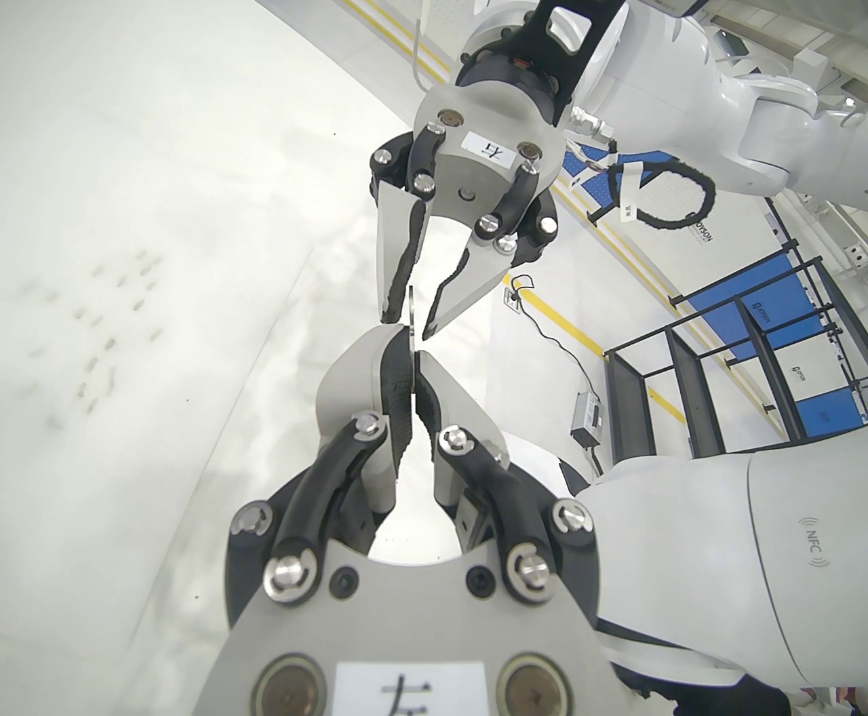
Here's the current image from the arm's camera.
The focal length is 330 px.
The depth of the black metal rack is 187.8 cm.
